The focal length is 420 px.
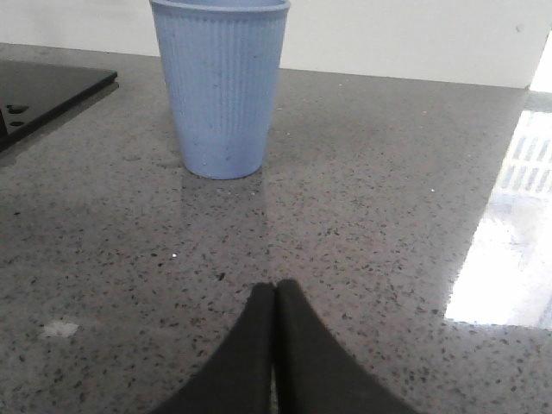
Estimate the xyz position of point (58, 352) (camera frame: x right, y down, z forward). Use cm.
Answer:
(-8.4, 5.9, 16.2)

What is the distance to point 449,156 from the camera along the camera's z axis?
1.112ft

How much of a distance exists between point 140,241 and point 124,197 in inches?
1.88

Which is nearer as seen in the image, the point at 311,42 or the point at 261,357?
the point at 261,357

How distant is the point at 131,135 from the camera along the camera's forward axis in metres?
0.336

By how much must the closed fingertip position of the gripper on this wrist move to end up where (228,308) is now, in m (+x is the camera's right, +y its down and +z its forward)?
(-0.023, 0.017, 0.069)

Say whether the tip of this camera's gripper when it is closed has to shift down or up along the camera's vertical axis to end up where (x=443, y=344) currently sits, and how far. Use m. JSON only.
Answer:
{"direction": "down", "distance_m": 0.029}

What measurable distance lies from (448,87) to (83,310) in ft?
1.517

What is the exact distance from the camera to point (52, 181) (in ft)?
0.880

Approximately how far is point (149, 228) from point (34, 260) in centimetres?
5.5

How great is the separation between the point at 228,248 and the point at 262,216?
0.035 metres

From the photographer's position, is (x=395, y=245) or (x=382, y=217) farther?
(x=382, y=217)

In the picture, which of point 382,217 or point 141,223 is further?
point 382,217

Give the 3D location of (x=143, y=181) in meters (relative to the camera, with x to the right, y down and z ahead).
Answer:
(-0.088, -0.011, 0.275)

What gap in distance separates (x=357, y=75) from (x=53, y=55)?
371 millimetres

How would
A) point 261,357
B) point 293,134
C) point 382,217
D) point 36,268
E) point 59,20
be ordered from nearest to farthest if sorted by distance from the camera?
point 261,357 → point 36,268 → point 382,217 → point 293,134 → point 59,20

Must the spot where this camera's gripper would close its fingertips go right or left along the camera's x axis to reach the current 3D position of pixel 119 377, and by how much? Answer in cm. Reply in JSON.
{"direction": "left", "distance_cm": 5.9}

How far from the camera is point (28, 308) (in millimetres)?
180

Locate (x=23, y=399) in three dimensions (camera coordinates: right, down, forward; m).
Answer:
(-0.087, 0.069, 0.145)

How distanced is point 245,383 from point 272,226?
6.78 inches

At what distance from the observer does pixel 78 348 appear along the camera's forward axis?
16.4 cm

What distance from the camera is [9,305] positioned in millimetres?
180

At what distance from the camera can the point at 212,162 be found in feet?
0.884

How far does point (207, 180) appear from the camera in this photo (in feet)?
0.917

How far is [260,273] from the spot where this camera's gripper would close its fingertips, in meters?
0.090

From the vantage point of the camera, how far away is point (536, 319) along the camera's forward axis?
19.3cm

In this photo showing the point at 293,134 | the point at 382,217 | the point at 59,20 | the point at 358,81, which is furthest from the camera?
the point at 59,20
